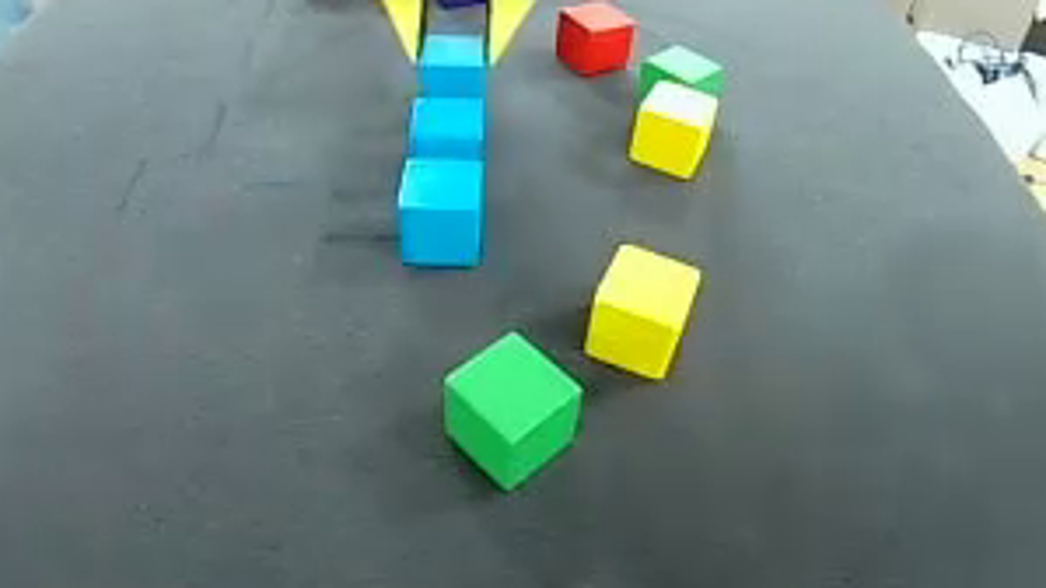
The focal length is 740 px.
**Which side of the blue cube at pixel column 442, row 194, left or right as the camera sees it, would you poke so that it slides farther from the yellow cube at pixel column 645, row 299?**
right

**With y pointing up, when moving the mouse from the blue cube at pixel column 442, row 194 to the green cube at pixel column 512, row 404, is the vertical offset negative or positive?**
negative

**To crop the yellow cube at pixel column 645, row 299 out of this picture while leaving the blue cube at pixel column 442, row 194 in, which edge, left or right, should the crop come from?**
right

**In pixel coordinates with the origin at the top-left and y increasing downward, which has the smaller y value: the green cube at pixel column 512, row 404 or the yellow cube at pixel column 645, row 299?**
the yellow cube

**For the red cube at pixel column 592, row 29 and the green cube at pixel column 512, row 404 to be equally far from the camera by moving only the green cube at pixel column 512, row 404, should the green cube at pixel column 512, row 404 go toward the camera or away from the camera?**
away from the camera

